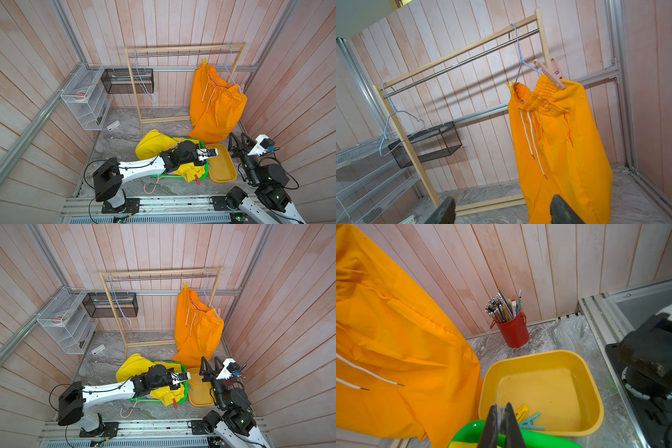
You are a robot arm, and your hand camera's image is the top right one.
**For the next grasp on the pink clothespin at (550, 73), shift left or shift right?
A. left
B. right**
B. right

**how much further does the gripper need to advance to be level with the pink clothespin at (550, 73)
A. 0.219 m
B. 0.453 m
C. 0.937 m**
A. 0.219 m

